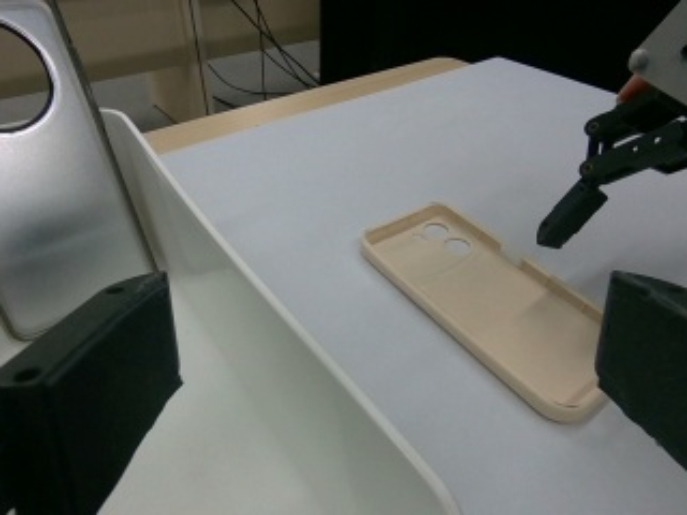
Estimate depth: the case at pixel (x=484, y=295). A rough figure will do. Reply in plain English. Somewhere near 12 inches.
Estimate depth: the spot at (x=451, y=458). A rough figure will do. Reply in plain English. Somewhere near 8 inches.
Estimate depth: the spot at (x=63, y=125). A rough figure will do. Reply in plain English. Somewhere near 9 inches.
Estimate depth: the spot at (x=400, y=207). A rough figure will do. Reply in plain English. Somewhere near 15 inches.
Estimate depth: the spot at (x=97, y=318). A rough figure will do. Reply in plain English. Somewhere near 3 inches.
